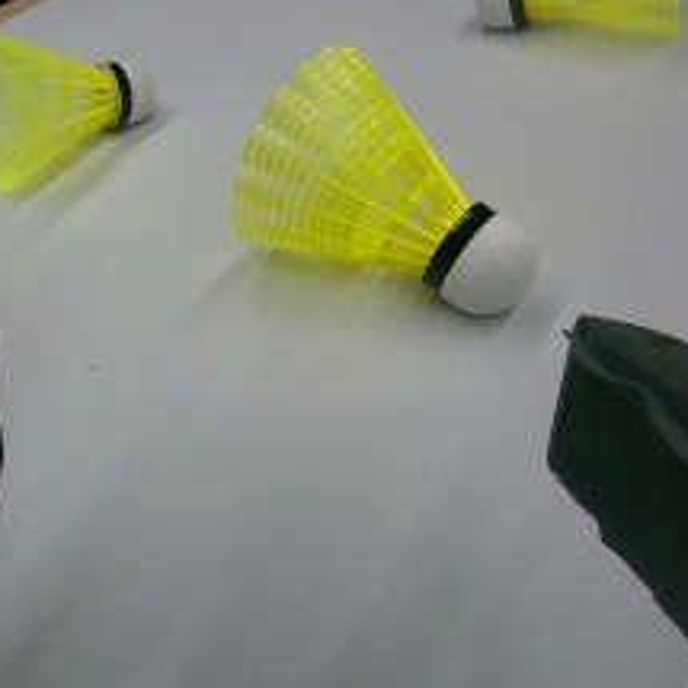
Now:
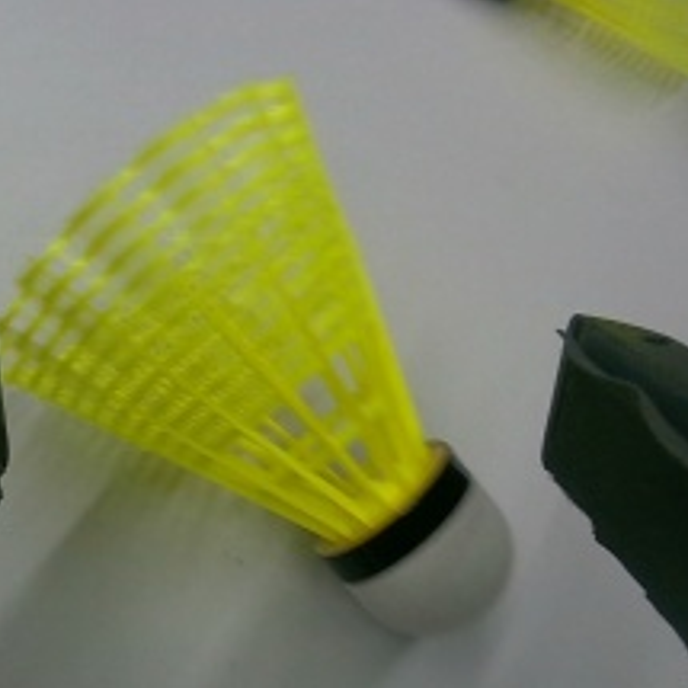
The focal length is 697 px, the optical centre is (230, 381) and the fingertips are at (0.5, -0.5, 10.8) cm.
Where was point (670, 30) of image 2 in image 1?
[654, 7]
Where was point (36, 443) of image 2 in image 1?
[253, 297]
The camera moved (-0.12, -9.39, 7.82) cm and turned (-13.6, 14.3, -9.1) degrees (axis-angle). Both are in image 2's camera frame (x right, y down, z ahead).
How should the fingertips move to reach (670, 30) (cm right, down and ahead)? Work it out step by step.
Same point in image 1: (654, 7)
Lens distortion: small
Without the rotation = (654, 7) rotated by (13.6, -14.3, 9.1) degrees = (552, -106)
Disparity in y = -106 - 30 = -136 px
Pixels from centre = -106 - 381 = -487 px
Depth = (focal length · move down - pixels from centre · move ahead) / disparity = (697 · (-9.39) - (-487) · 7.82) / (-136) = (-6544.83 - (-3808.34)) / (-136) = -2736.49 / (-136) = 20.1 cm
Right of the camera ≈ 12.8 cm
Down from the camera ≈ -10.3 cm
From the fingertips = (right, down, depth) - fingertips = (12.8, -10.3, 20.1) - (0.5, -0.5, 10.8) = (12.3, -9.8, 9.3) cm
Between the fingers? no
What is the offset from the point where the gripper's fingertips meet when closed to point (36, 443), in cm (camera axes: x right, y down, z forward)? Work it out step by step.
Same point in image 1: (253, 297)
Lens distortion: small
Without the rotation = (253, 297) rotated by (13.6, -14.3, 9.1) degrees = (101, 107)
Disparity in y = 107 - 443 = -336 px
Pixels from centre = 107 - 381 = -274 px
Depth = (focal length · move down - pixels from centre · move ahead) / disparity = (697 · (-9.39) - (-274) · 7.82) / (-336) = (-6544.83 - (-2142.68)) / (-336) = -4402.15 / (-336) = 13.1 cm
Right of the camera = (x - centre x) · depth / focal length = (36 - 230) · 13.1 / 697 = -3.6 cm
Down from the camera = (y - centre y) · depth / focal length = (443 - 381) · 13.1 / 697 = 1.2 cm
From the fingertips = (right, down, depth) - fingertips = (-3.6, 1.2, 13.1) - (0.5, -0.5, 10.8) = (-4.1, 1.7, 2.3) cm
Between the fingers? no
